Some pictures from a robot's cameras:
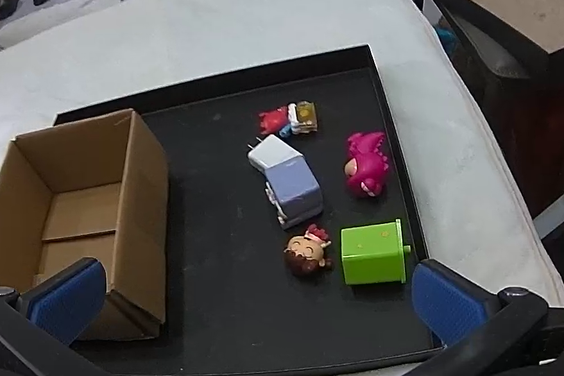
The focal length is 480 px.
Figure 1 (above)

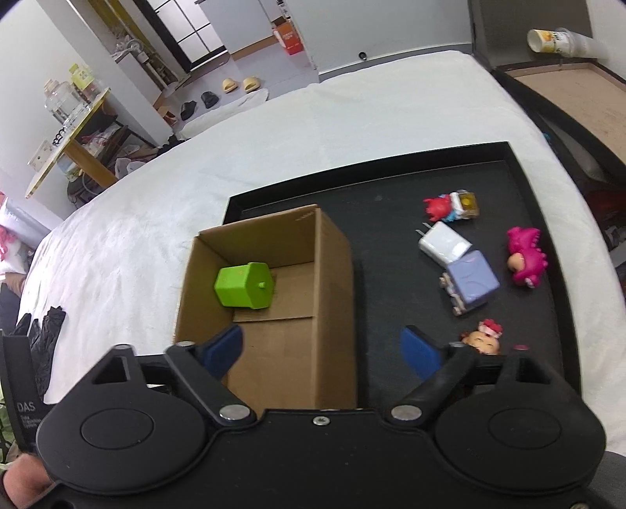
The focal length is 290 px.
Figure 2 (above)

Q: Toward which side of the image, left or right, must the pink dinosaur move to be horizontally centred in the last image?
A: left
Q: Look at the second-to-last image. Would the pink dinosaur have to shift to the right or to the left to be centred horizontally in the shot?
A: left
